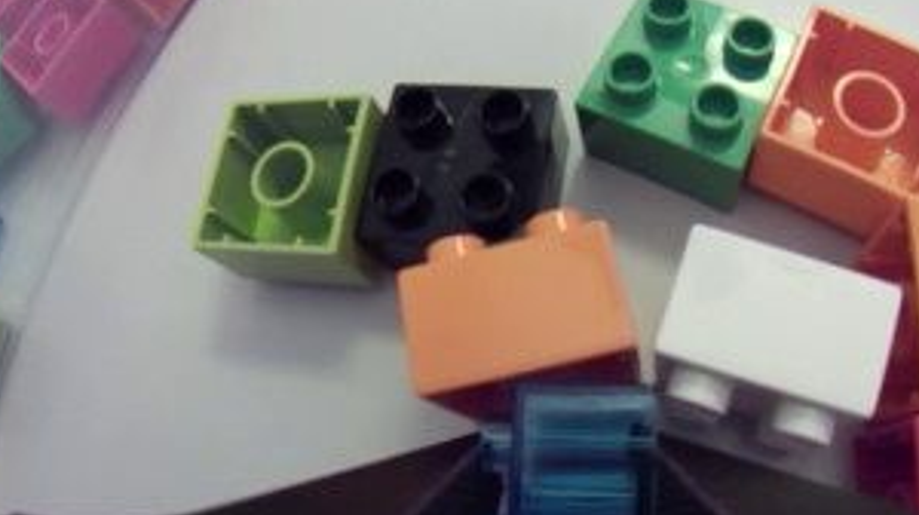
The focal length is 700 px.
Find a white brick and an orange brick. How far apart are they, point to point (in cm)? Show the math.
White brick: at (776, 329), depth ≈ 9.0 cm
Orange brick: at (516, 311), depth ≈ 9.6 cm
Difference in the image plane ≈ 3.5 cm
Depth difference = 9.6 - 9.0 = 0.6 cm
Distance = √(difference in the image plane² + depth difference²) = √(3.5² + 0.6²) = 3.6 cm
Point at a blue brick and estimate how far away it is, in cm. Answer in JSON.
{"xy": [577, 482], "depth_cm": 8.6}
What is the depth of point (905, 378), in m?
0.095
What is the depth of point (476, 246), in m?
0.103
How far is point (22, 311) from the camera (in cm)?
14.1
